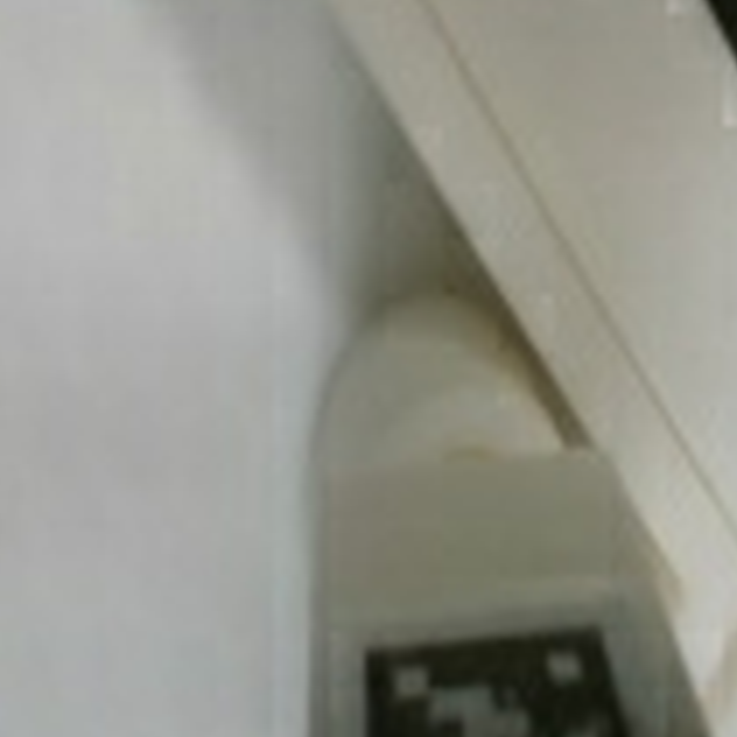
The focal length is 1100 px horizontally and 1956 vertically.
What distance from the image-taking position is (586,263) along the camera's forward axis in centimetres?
11.7

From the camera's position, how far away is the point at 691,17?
114 mm

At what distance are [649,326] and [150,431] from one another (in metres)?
0.063

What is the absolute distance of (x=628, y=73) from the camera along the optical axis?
0.374ft

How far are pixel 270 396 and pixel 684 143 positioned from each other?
56 mm

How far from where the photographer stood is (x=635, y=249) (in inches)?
4.62

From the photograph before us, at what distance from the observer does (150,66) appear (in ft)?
0.448

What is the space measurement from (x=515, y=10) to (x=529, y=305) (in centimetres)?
1.8

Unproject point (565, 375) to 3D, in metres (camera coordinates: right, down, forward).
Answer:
(0.021, 0.000, 0.119)

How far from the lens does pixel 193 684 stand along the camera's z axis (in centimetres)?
14.8

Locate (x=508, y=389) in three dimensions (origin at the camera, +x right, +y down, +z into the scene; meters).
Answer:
(0.017, 0.001, 0.130)

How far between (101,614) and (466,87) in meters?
0.065

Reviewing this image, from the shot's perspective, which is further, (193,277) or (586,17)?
(193,277)

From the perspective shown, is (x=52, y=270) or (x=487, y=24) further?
(x=52, y=270)

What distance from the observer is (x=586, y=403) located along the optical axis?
0.393 ft

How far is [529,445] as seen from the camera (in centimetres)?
12.8

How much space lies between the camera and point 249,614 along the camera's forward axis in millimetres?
148

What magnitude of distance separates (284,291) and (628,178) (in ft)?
0.153

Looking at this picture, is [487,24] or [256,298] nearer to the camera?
[487,24]

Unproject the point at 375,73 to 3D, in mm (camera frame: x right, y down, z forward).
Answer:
(1, -17, 112)
